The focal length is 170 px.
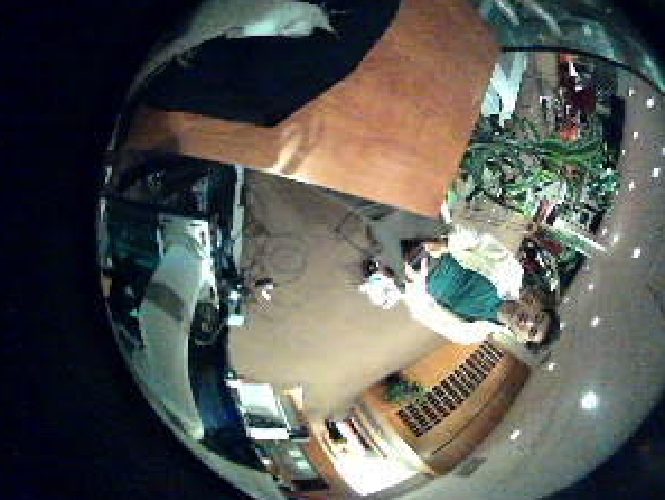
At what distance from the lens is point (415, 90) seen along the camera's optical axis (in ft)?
0.61

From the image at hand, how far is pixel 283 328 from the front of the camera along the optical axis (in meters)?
1.55

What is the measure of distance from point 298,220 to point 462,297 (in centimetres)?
100.5

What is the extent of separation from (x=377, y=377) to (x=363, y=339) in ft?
6.97

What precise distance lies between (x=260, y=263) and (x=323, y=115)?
43.52 inches

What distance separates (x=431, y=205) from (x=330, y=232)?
0.89 meters

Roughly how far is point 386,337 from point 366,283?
1483 millimetres

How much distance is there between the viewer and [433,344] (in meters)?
3.39

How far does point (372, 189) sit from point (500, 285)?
27.35 inches

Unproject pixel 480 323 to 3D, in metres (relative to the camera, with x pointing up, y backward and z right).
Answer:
(-0.367, -0.525, 0.609)

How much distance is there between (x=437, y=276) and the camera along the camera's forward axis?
69.3 centimetres

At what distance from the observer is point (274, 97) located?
0.568 ft

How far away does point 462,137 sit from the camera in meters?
0.25

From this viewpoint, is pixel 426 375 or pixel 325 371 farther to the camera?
pixel 426 375

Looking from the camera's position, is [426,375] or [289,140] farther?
[426,375]

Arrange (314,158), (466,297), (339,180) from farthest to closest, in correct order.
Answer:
(466,297) > (339,180) > (314,158)

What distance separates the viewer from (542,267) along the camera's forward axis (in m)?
2.26

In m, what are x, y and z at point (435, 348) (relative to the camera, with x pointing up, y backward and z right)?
(-2.847, -3.705, 2.521)

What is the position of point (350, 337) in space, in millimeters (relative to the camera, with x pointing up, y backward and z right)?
(-1044, -1953, 153)

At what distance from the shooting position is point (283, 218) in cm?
105.5

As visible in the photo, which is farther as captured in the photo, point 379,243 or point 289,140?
point 379,243

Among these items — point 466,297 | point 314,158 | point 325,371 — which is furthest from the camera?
point 325,371

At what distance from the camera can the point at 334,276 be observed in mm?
1394
